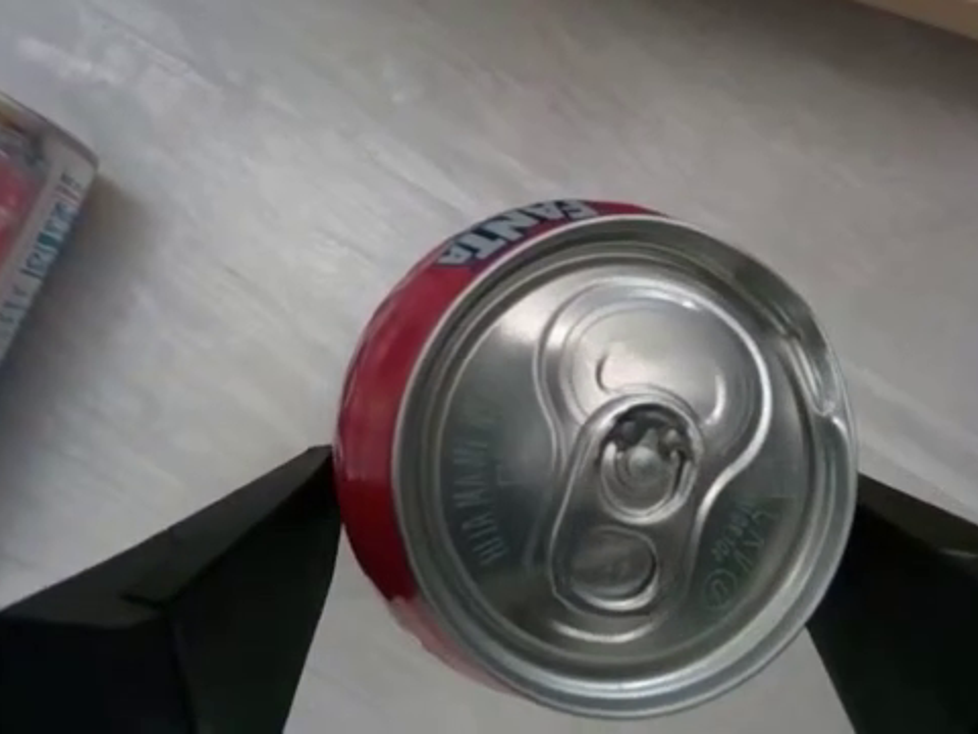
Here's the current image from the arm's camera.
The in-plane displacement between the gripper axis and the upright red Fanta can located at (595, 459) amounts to 1 millimeter right and 19 millimeters up.
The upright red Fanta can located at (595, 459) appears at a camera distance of 77 millimeters.
